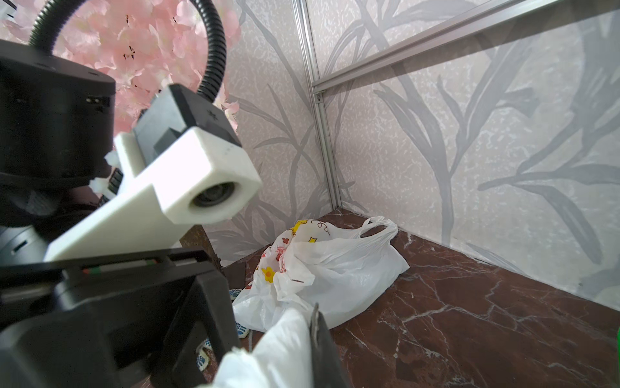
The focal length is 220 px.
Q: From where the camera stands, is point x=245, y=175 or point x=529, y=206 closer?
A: Point x=245, y=175.
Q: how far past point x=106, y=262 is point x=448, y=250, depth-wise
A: 14.6 inches.
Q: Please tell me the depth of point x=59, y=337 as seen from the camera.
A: 2.6 inches.
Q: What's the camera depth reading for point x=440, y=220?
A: 19.8 inches.
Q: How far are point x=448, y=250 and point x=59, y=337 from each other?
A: 22.1 inches.
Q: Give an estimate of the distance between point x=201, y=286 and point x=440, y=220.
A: 21.2 inches.
